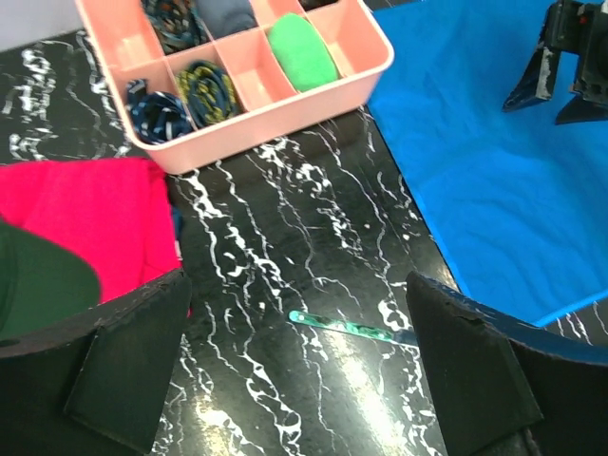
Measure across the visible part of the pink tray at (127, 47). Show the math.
Physical size ≈ 29.5 cm
Edges: (109, 86), (373, 86)
Size in the image = 373 − 109 = 264 px
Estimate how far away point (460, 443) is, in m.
0.100
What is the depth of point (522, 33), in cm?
55.5
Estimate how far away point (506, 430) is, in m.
0.079
